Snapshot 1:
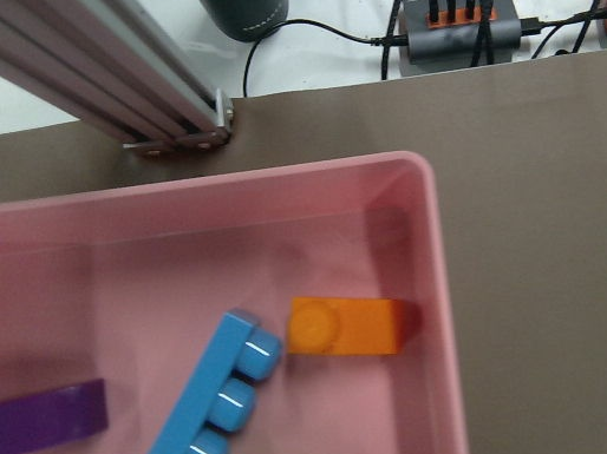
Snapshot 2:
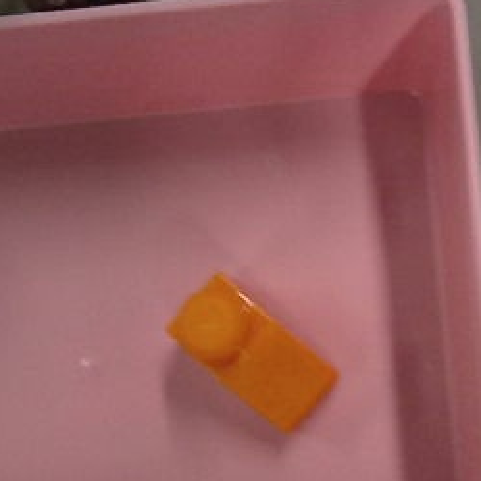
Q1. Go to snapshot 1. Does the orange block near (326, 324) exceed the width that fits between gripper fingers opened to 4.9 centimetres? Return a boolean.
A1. False

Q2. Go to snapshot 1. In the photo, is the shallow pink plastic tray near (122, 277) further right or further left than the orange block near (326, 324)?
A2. Left

